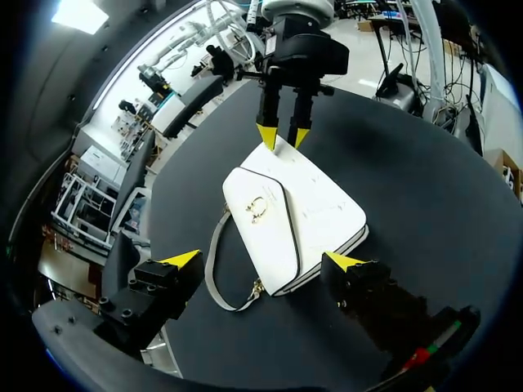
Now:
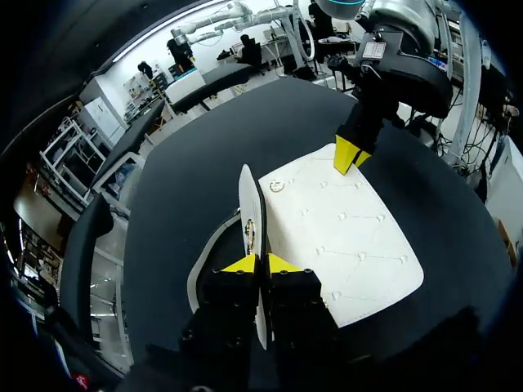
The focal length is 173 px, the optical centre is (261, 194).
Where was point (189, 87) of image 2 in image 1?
[172, 113]
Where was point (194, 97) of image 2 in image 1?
[179, 121]
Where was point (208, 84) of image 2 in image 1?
[188, 105]
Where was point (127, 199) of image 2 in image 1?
[146, 231]
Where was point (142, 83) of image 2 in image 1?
[128, 120]
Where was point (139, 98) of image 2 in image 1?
[130, 135]
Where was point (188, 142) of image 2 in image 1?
[182, 165]
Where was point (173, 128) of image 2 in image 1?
[170, 153]
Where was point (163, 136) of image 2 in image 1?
[162, 164]
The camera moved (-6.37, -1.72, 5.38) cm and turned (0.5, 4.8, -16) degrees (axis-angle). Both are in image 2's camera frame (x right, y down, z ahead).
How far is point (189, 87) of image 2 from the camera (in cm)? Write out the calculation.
Same point in image 1: (172, 113)
Lens distortion: too large to triangulate
Depth by eye: about 114.7 cm
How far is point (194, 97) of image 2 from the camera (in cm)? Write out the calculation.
Same point in image 1: (179, 121)
Lens distortion: too large to triangulate
Depth by eye: about 114.8 cm
